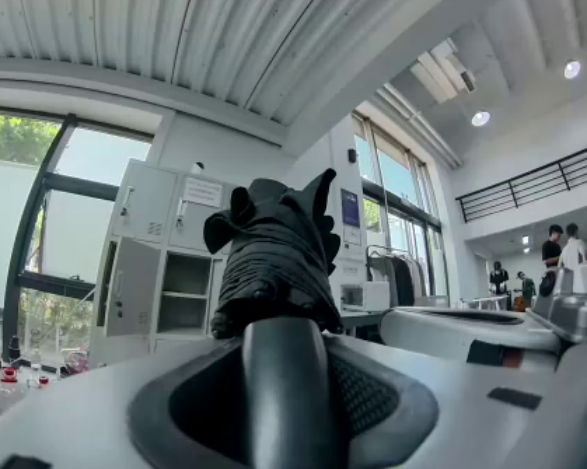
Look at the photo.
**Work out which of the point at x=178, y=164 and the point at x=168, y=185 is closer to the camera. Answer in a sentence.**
The point at x=168, y=185 is closer to the camera.

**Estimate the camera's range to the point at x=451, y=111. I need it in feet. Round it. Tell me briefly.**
About 14 ft.

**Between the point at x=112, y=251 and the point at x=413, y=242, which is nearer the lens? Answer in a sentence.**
The point at x=112, y=251 is closer.

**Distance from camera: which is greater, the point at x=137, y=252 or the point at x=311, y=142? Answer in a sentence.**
The point at x=311, y=142 is the farther one.

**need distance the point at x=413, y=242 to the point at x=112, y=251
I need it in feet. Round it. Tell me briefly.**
About 15 ft apart.

